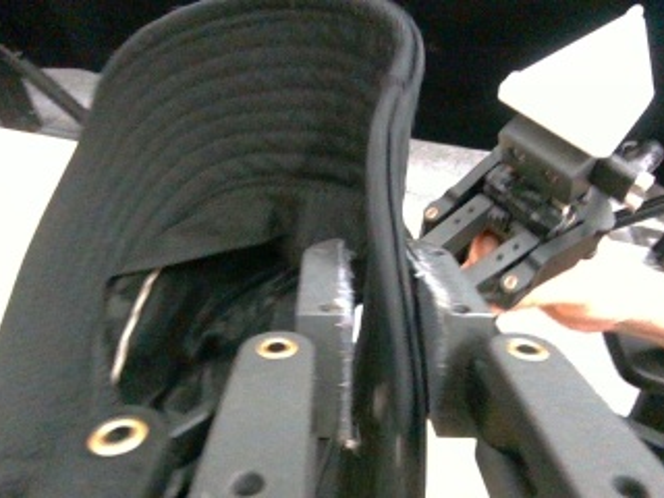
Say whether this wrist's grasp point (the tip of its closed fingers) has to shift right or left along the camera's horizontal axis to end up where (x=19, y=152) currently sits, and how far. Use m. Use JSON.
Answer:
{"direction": "left", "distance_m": 0.312}

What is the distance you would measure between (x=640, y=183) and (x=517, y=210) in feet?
0.175

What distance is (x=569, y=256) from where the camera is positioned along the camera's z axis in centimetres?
21.8

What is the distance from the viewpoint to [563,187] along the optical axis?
0.686ft

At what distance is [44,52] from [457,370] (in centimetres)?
166.0

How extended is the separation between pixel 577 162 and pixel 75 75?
1.615 metres

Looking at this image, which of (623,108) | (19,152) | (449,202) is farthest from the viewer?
(19,152)

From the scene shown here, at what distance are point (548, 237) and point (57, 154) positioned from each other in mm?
444

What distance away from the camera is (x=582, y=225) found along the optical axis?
0.708 ft

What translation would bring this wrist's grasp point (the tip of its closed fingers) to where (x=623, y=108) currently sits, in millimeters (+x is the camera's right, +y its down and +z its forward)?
(108, -64, 66)

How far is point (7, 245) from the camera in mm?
357

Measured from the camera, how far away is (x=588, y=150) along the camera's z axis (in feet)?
0.634

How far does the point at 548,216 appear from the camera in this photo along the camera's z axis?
21.7cm

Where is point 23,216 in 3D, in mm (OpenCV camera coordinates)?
(-260, -27, 379)

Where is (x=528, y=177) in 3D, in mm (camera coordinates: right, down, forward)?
(99, -36, 228)

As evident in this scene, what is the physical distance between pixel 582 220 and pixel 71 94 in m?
1.590

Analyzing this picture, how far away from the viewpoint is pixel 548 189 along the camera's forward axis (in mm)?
220

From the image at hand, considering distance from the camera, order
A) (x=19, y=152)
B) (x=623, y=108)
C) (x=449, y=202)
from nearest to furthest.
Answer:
(x=623, y=108)
(x=449, y=202)
(x=19, y=152)

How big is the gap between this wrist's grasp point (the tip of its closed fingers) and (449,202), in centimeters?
14.3

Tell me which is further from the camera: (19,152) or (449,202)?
(19,152)

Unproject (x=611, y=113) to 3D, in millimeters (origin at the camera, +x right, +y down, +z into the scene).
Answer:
(114, -55, 182)

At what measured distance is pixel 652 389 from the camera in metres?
0.322

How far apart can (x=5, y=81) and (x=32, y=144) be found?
1154 mm

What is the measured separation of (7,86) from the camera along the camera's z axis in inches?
51.97
